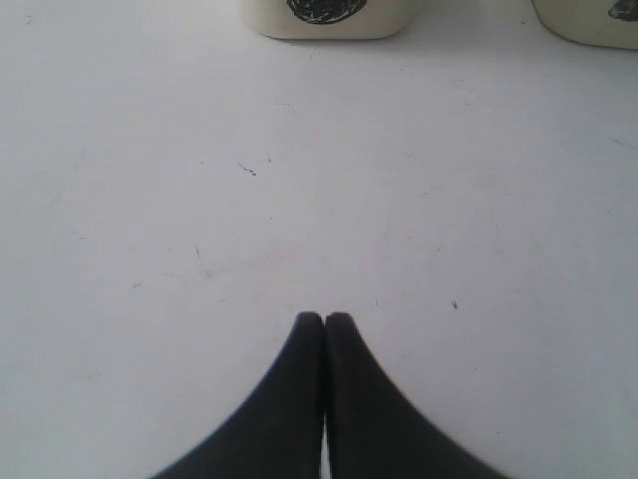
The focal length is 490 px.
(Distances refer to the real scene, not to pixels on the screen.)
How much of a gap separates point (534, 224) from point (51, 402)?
0.269 meters

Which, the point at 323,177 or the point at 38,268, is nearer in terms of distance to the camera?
the point at 38,268

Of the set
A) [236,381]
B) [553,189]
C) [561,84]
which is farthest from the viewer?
[561,84]

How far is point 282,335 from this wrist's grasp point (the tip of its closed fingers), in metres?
0.119

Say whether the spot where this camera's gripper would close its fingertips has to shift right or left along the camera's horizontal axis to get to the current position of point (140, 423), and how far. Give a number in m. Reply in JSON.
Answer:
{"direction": "left", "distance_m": 0.074}

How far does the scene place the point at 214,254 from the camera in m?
0.264

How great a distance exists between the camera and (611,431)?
21.5cm

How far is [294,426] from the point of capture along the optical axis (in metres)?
0.071

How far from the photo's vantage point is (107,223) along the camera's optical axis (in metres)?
0.274

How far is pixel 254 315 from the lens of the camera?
0.789 ft

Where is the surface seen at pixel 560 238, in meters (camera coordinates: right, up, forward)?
(0.144, -0.012, 0.293)

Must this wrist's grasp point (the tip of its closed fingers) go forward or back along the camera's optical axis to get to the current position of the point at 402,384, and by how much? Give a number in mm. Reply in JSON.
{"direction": "forward", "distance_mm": 103}

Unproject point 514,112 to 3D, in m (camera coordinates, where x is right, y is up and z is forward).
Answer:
(0.152, 0.081, 0.380)

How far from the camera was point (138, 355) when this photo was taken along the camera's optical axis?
0.222 meters

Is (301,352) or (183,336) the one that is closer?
(301,352)

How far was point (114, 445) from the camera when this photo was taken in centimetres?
19.7

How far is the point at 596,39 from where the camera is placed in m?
0.443

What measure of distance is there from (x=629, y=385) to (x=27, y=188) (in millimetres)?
333

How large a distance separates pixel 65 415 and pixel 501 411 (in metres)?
0.185

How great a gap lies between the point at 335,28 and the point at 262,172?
171 mm

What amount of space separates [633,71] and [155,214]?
421 millimetres

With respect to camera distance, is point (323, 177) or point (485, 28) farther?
point (485, 28)

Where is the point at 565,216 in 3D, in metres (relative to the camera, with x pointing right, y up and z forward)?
(0.154, 0.001, 0.306)

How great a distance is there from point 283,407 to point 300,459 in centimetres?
1.5

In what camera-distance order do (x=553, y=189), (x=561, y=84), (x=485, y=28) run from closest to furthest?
(x=553, y=189) < (x=561, y=84) < (x=485, y=28)

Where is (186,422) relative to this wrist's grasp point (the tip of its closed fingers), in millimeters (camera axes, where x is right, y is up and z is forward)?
(-55, -53, 85)

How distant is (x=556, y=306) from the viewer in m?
0.258
